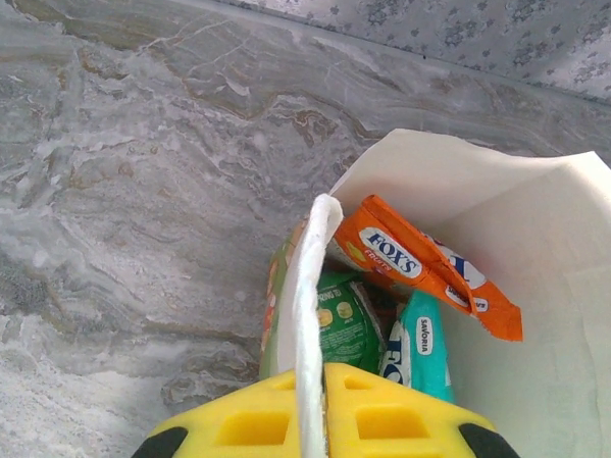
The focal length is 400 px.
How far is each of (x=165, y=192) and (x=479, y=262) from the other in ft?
0.967

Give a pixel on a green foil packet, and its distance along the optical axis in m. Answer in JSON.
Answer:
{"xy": [346, 320], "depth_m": 0.268}

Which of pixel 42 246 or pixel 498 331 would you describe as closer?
pixel 498 331

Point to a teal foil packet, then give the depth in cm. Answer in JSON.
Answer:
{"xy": [424, 346], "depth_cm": 25.1}

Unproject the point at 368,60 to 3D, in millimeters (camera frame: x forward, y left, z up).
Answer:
(525, -83, 221)

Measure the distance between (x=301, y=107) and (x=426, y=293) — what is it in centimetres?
30.2

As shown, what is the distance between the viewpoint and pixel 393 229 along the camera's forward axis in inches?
9.08

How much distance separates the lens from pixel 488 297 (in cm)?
25.9

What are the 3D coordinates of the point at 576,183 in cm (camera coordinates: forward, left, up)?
(20.2, -14.0, 2.4)

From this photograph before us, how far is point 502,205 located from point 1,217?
1.328 feet

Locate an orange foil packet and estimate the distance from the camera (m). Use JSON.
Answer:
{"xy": [422, 269], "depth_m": 0.238}

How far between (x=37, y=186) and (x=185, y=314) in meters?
0.180

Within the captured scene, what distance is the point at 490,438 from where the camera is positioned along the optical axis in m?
0.058

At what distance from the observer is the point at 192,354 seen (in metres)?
0.362

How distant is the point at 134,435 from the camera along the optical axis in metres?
0.331

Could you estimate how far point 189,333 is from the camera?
0.367m

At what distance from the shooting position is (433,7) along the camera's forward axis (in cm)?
50.3

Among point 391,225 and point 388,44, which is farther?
point 388,44

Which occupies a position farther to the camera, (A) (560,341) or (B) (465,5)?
(B) (465,5)

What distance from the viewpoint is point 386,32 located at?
0.544m
